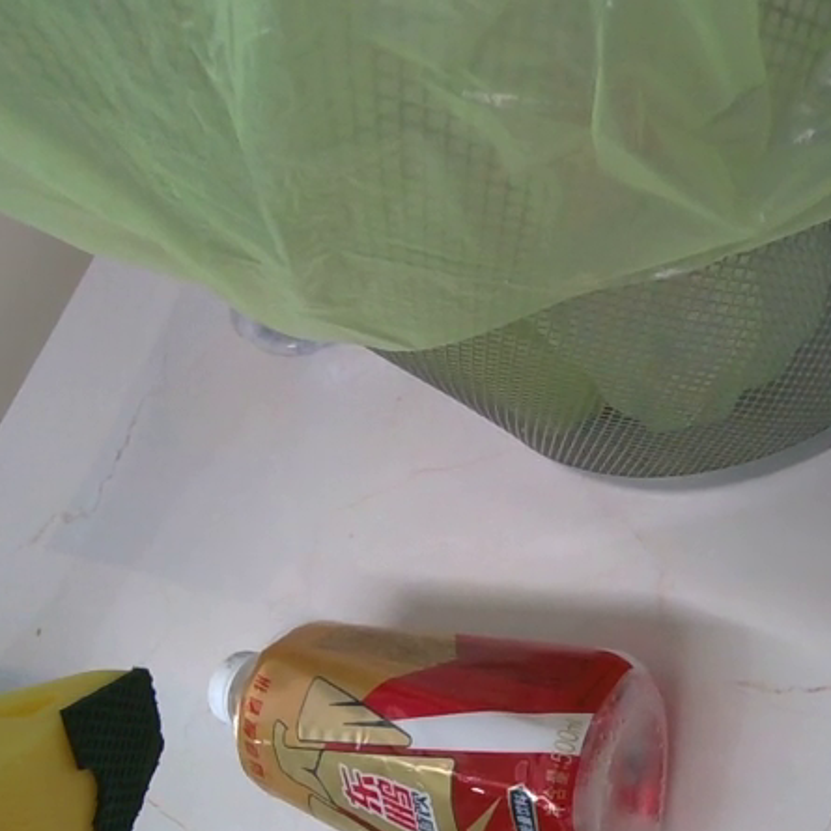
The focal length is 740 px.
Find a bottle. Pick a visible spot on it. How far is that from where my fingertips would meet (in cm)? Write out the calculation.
Where the fingertips would meet: pixel (514, 710), depth ≈ 9.4 cm
Bottle: pixel (493, 764), depth ≈ 19.3 cm
Ahead = object depth - fingertip depth = 19.3 - 9.4 = 9.9 cm
Right of the fingertips ≈ -0.4 cm
Down from the fingertips ≈ 5.0 cm
Distance = sqrt(ahead^2 + right^2 + down^2) = sqrt(9.9^2 + (-0.4)^2 + 5.0^2) = 11.1 cm
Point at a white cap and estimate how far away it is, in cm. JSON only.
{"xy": [236, 663], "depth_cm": 29.4}
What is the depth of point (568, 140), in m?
0.106
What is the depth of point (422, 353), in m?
0.188
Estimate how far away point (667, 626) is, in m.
0.255
